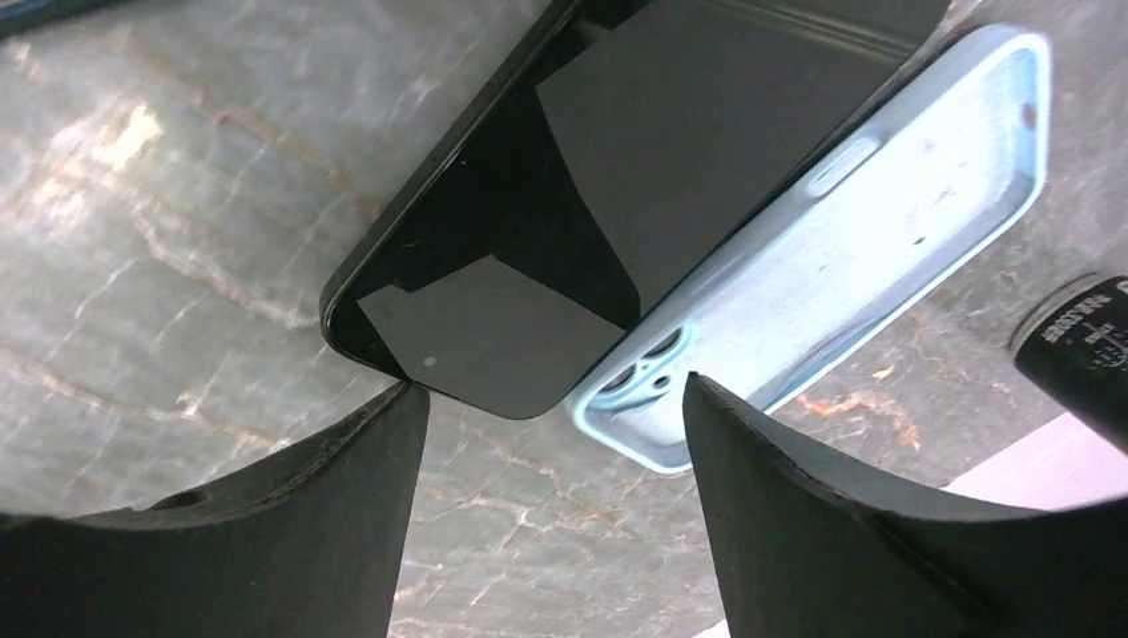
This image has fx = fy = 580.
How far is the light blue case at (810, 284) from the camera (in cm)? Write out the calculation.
Physical size ≈ 15.4 cm
Opposite edges: (618, 451), (1050, 76)
Size in the image = √((1050 − 618)² + (451 − 76)²) = 572 px
Distance from the camera = focal length × physical size ÷ size in the image = 580 × 15.4 ÷ 572 = 15.6 cm
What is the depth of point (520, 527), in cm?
21.5
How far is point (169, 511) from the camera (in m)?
0.067
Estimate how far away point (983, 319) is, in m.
0.241
